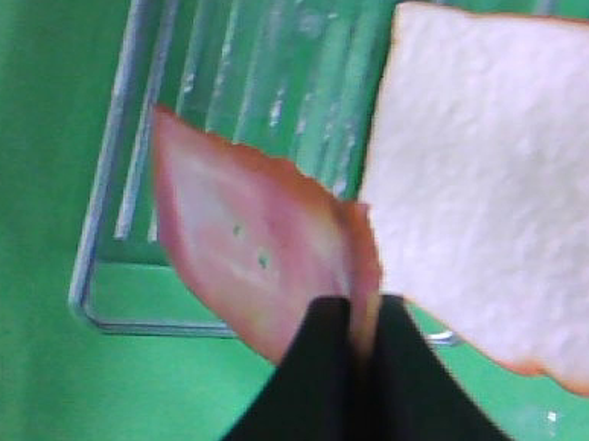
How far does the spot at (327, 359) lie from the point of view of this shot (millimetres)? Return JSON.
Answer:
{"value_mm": 97}
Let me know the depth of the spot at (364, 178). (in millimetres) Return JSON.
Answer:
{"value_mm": 280}
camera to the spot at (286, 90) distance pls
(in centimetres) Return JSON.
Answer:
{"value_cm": 27.1}
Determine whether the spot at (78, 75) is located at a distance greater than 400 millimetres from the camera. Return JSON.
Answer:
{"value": false}
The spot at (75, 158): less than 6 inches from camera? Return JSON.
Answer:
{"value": false}
